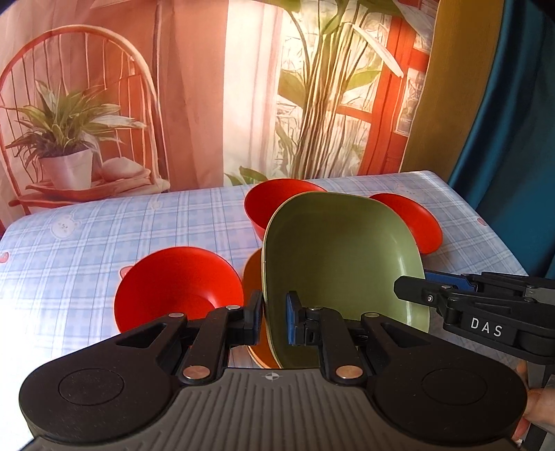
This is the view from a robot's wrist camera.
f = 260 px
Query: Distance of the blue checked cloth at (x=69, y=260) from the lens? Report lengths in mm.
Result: roughly 264mm
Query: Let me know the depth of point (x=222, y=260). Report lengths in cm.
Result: roughly 21.9cm
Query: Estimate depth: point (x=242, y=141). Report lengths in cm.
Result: roughly 42.9cm
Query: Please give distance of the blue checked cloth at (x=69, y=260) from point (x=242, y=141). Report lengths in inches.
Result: roughly 13.0in
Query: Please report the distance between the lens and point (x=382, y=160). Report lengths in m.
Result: roughly 0.481m
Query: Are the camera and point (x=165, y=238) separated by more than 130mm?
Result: yes
